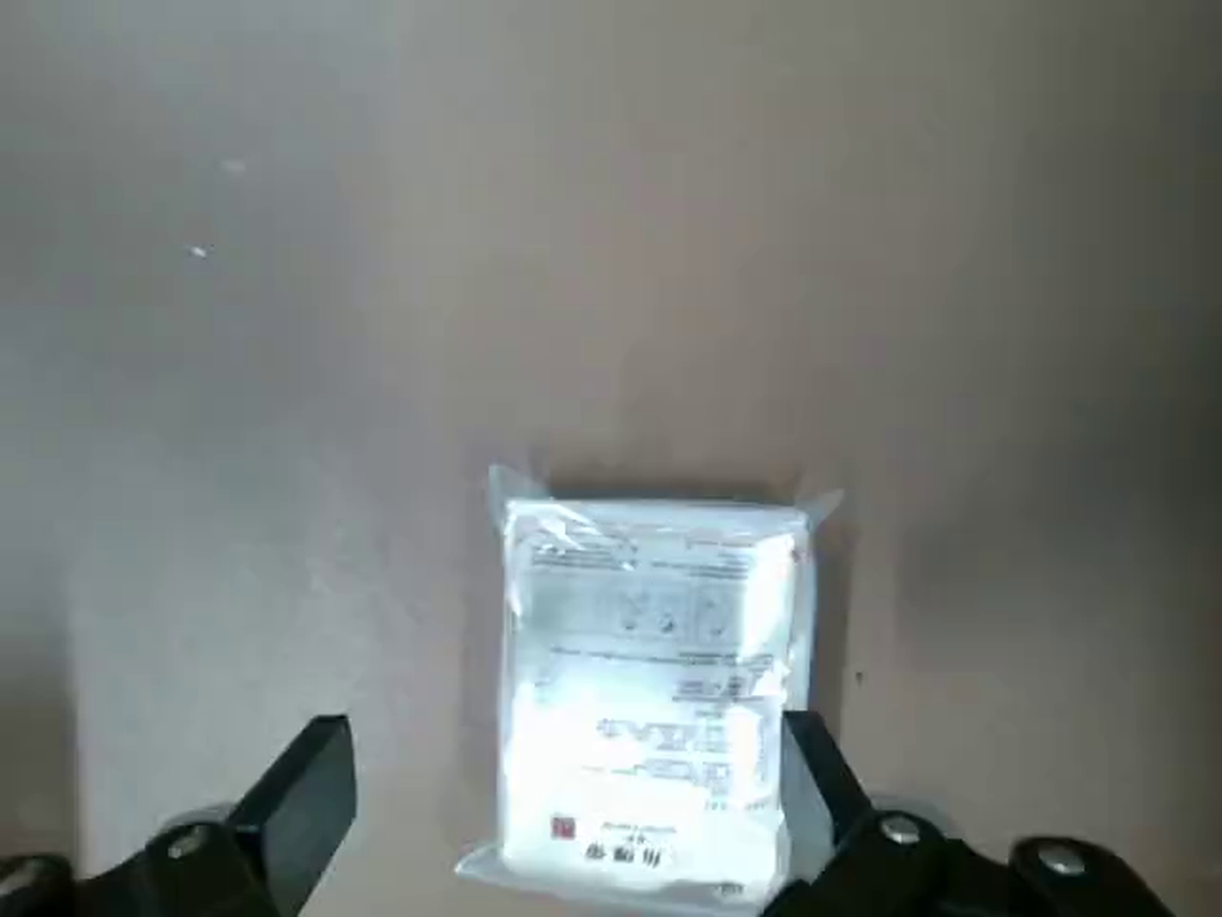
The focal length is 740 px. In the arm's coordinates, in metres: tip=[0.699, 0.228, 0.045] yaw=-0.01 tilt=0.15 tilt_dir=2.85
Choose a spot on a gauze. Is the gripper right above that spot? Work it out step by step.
Gauze: at (650, 652)
Spot straight below the gripper: (593, 677)
Error right in the image ≈ 0.014 m
Error up in the image ≈ 0.007 m
Image right, in the arm's axes = (cos(yaw), sin(yaw)) = (cos(-0.01), sin(-0.01)) = (1.000, -0.010)
Image up, in the arm's axes = (-sin(yaw), cos(yaw)) = (0.010, 1.000)
Move = error right × image right + error up × image up = 0.014 × (1.000, -0.010) + 0.007 × (0.010, 1.000) = (0.014, 0.007) m
New position = tip + move = (0.699, 0.228) + (0.014, 0.007) = (0.713, 0.235) m
Length of the move = √(0.014² + 0.007²) = 0.016 m
Lined up (within 0.02 m)? 0.016 < 0.02, so yes
